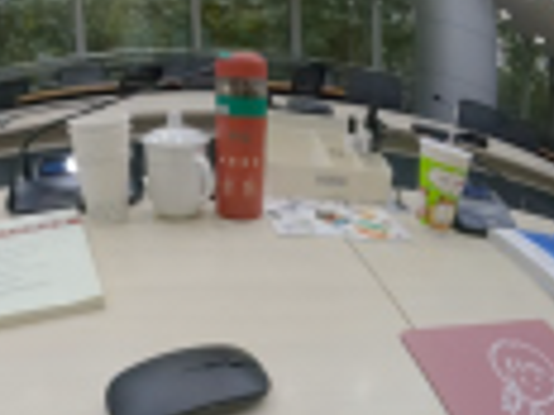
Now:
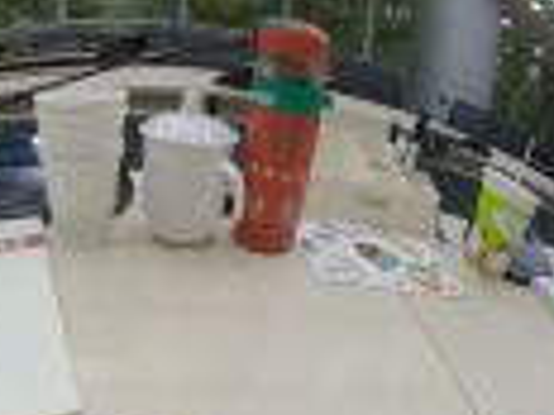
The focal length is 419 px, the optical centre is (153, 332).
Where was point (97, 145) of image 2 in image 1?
[114, 151]
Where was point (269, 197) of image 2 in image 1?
[234, 178]
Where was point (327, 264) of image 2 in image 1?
[286, 224]
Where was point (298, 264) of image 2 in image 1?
[264, 225]
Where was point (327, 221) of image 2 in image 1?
[293, 197]
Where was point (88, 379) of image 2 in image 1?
[110, 287]
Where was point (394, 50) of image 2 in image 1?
[407, 56]
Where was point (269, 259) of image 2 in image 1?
[242, 224]
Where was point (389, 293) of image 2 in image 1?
[336, 240]
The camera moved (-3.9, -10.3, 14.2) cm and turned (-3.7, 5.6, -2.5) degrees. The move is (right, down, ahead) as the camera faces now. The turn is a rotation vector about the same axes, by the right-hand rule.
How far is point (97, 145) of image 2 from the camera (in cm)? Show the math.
In image 1: (114, 151)
Lens distortion: too large to triangulate
Estimated depth: about 31.6 cm
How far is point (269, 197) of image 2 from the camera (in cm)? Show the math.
In image 1: (234, 178)
Lens distortion: too large to triangulate
Estimated depth: about 35.4 cm
